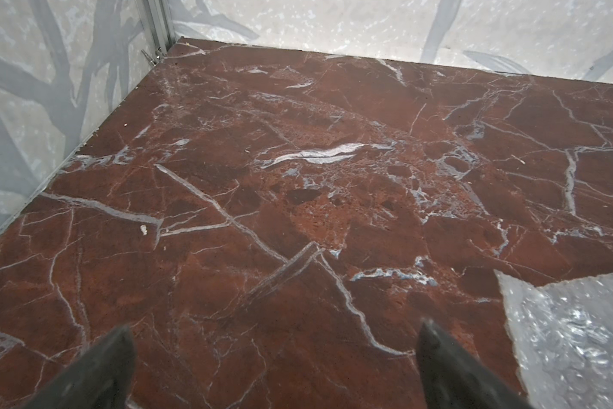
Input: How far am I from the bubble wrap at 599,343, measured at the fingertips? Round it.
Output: The fingertips are 20 centimeters from the bubble wrap at 599,343.
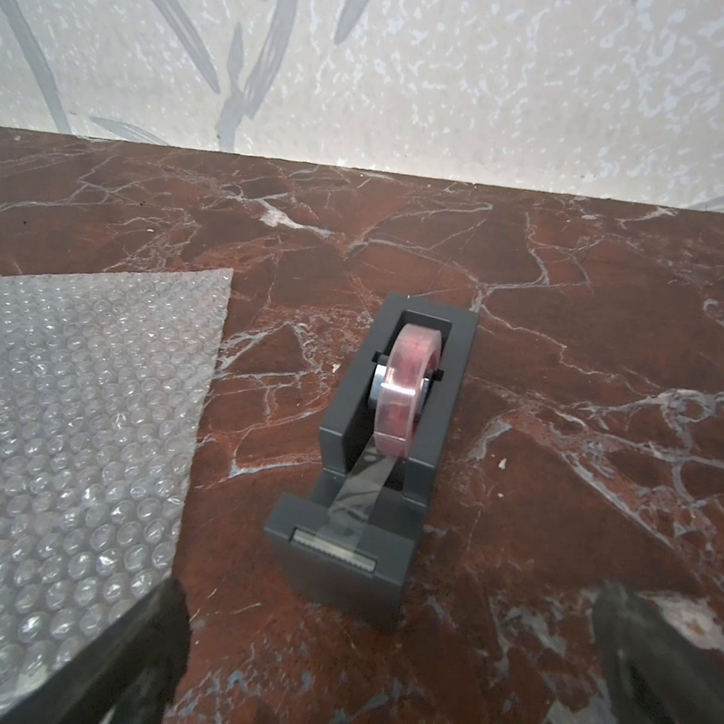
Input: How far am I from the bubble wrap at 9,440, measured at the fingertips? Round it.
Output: The fingertips are 21 centimeters from the bubble wrap at 9,440.
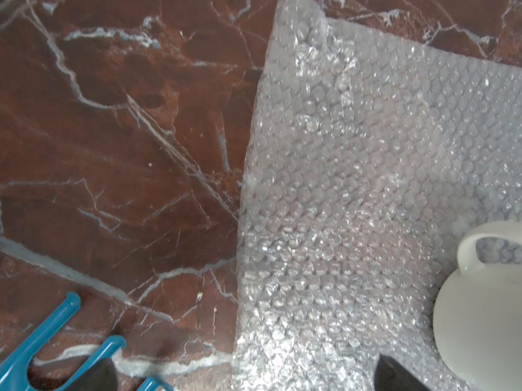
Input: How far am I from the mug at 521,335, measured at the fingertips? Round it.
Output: The fingertips are 16 centimeters from the mug at 521,335.
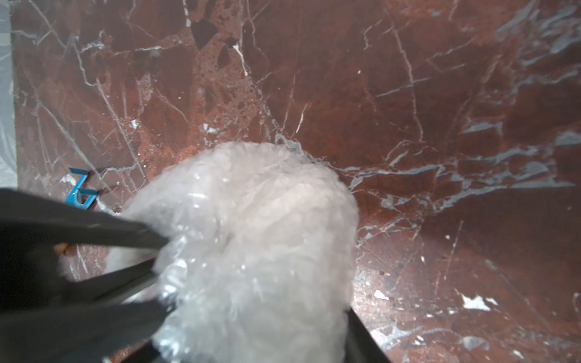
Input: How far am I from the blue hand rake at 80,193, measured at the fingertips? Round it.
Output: The fingertips are 35 centimeters from the blue hand rake at 80,193.
